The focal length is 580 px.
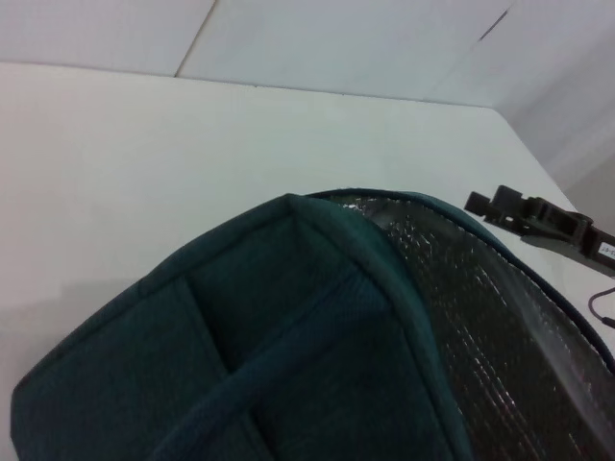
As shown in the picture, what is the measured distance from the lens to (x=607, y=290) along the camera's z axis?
775mm

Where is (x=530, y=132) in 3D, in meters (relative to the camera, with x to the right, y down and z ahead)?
(0.427, -0.188, 1.100)

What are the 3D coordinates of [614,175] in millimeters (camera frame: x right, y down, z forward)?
(842, -155, 1592)

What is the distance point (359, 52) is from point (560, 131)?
0.724 m

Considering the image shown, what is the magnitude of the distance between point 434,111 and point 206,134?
0.408 metres

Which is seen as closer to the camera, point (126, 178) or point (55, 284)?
point (55, 284)

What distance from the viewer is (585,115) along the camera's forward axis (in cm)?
117.0

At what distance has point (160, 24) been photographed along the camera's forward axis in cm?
45.1

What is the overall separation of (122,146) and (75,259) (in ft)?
0.361

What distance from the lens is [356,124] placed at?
653mm

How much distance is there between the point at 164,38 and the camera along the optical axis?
46.6 cm

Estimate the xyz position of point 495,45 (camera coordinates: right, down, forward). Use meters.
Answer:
(0.243, -0.236, 0.743)

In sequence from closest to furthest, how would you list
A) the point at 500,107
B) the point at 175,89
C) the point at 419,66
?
the point at 175,89, the point at 419,66, the point at 500,107

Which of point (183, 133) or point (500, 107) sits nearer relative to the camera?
point (183, 133)

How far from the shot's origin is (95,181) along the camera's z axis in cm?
39.7

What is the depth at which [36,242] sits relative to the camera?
13.61 inches

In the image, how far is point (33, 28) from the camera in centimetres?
40.1

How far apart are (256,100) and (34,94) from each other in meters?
0.213

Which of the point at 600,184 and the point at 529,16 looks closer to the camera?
the point at 529,16

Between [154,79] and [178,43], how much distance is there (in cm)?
3.9

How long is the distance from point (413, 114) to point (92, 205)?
48.1 centimetres

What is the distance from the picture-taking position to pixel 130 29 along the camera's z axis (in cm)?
44.2

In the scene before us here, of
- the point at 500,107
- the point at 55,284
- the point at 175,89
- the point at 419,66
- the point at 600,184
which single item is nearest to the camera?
the point at 55,284
